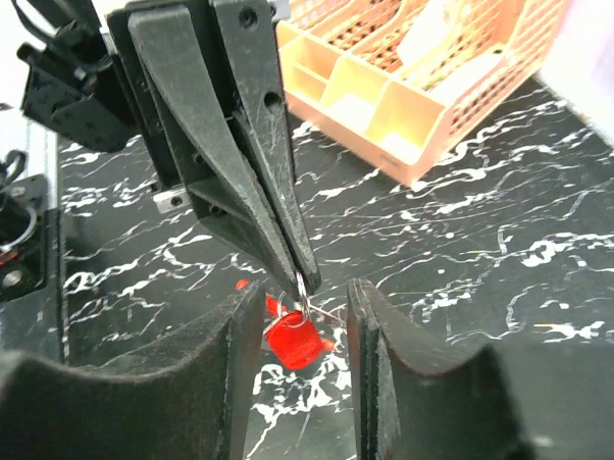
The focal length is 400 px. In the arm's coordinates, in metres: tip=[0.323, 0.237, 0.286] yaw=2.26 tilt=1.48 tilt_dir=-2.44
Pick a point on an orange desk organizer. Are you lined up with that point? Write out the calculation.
Orange desk organizer: pixel (400, 114)
Spot straight below the gripper: (315, 323)
Offset right in the image: about 0.089 m
Offset up in the image: about 0.349 m
Image right, in the arm's axes = (cos(yaw), sin(yaw)) = (cos(2.26), sin(2.26)) = (-0.636, 0.772)
Image up, in the arm's axes = (-sin(yaw), cos(yaw)) = (-0.772, -0.636)
Move = offset right * image right + offset up * image up = 0.089 * (-0.636, 0.772) + 0.349 * (-0.772, -0.636) = (-0.326, -0.153) m
New position = tip + move = (0.323, 0.237) + (-0.326, -0.153) = (-0.003, 0.084) m
Length of the move = sqrt((-0.326)^2 + (-0.153)^2) = 0.360 m
Lined up (within 0.02 m)? 0.360 >= 0.02, so no
